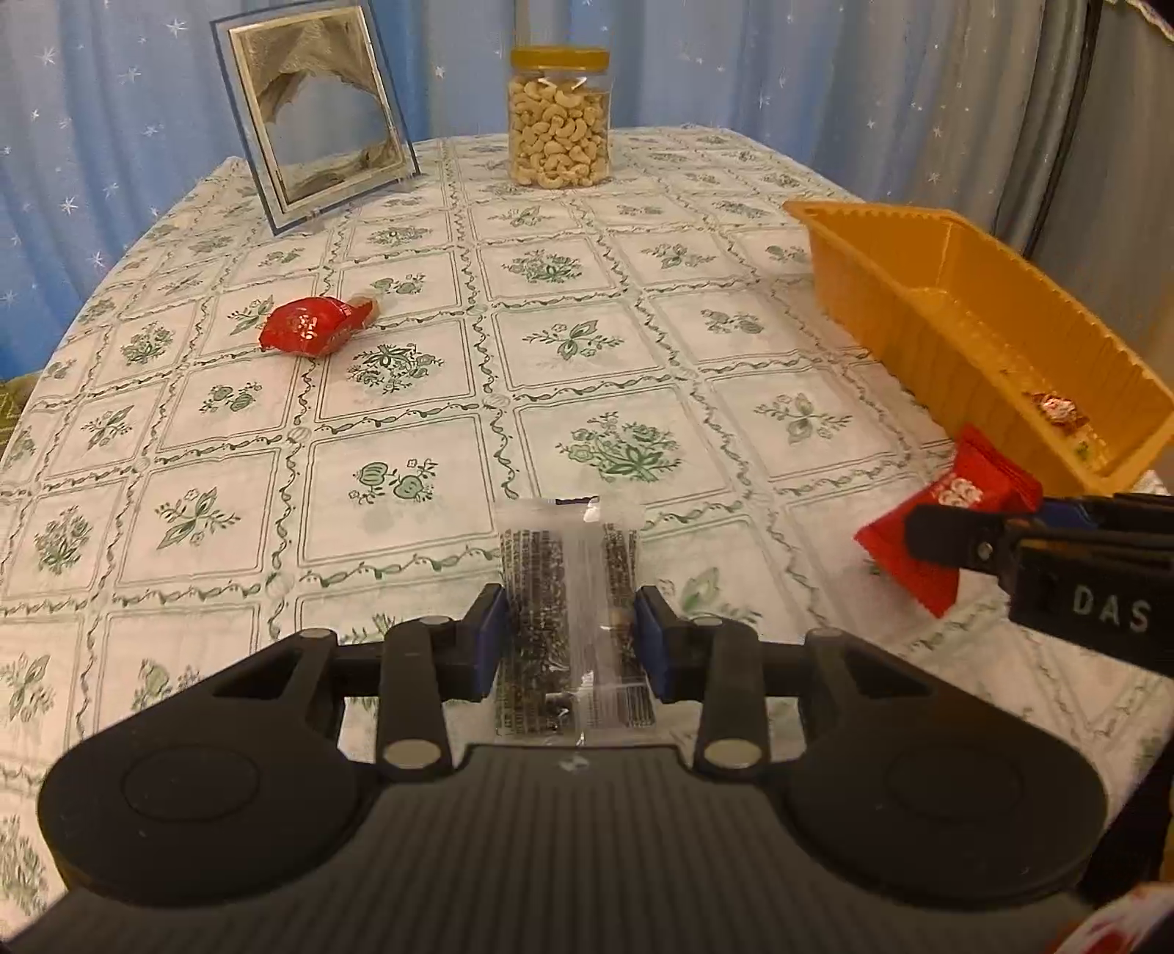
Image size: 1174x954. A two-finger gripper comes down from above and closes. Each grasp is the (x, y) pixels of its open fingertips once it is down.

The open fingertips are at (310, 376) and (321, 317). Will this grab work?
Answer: Yes

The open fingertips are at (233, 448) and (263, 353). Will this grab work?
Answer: No

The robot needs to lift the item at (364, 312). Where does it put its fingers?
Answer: [[251, 346], [371, 340]]

